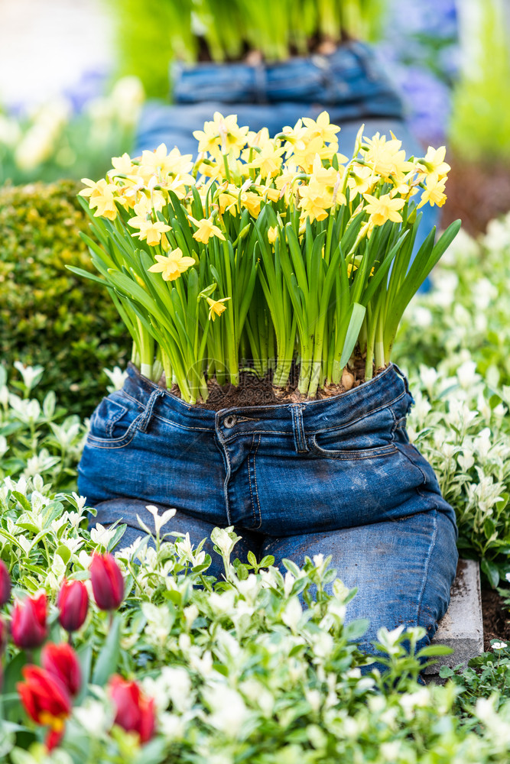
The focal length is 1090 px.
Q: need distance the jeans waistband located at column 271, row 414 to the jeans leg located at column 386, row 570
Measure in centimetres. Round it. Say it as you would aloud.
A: Twenty-one centimetres.
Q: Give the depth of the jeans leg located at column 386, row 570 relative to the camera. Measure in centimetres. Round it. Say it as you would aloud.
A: One hundred nineteen centimetres.
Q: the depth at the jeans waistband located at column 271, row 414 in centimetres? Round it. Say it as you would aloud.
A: One hundred twenty-one centimetres.
